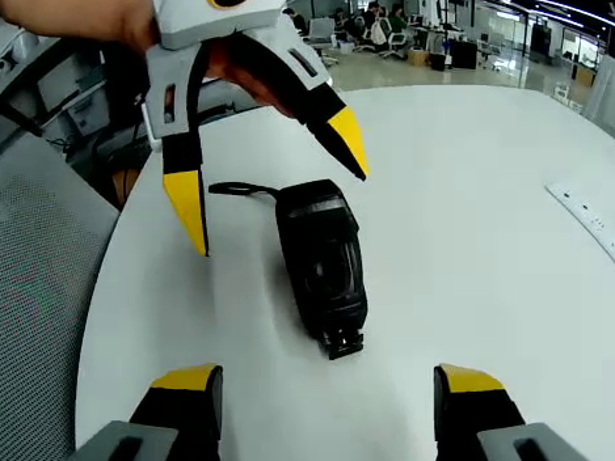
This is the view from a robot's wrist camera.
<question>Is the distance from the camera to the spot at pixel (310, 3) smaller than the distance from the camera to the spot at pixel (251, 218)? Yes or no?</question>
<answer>no</answer>
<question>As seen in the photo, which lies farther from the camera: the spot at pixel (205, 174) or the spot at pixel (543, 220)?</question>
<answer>the spot at pixel (205, 174)</answer>
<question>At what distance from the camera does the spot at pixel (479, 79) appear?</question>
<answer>around 3.25 meters</answer>
